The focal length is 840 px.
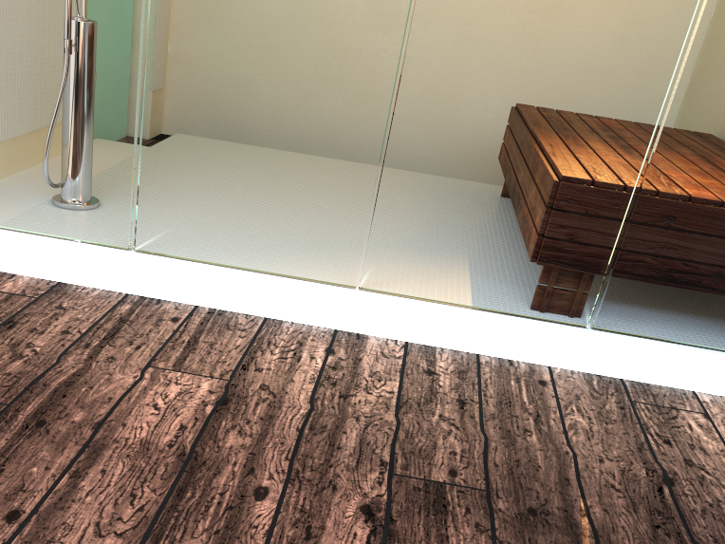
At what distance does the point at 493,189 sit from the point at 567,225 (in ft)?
0.75

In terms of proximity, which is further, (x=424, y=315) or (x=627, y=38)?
(x=424, y=315)

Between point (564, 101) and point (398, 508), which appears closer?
point (398, 508)

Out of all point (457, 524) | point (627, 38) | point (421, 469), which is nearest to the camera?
point (457, 524)

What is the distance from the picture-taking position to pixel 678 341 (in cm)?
244

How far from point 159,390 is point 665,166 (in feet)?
4.68

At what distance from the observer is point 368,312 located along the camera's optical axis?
2466mm

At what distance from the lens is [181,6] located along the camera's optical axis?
2.24 metres

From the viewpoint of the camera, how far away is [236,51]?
227cm

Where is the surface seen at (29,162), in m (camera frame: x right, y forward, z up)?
(-0.96, 2.42, 0.31)

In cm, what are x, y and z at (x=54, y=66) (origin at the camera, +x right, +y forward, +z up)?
(-84, 232, 56)

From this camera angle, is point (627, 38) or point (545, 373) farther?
point (545, 373)

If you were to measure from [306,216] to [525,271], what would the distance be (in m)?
0.64

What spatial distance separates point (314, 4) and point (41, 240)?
1.06 metres

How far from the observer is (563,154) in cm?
228

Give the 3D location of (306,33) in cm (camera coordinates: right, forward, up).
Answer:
(-15, 224, 62)

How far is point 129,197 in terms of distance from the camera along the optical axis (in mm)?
2433

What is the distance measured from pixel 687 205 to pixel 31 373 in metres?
1.74

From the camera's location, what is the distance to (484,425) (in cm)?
206

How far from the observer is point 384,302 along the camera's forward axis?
2.45 metres

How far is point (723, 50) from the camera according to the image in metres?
2.16

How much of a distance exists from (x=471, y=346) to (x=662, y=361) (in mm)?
550

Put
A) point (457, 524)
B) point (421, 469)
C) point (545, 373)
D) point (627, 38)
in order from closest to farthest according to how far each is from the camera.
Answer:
point (457, 524)
point (421, 469)
point (627, 38)
point (545, 373)
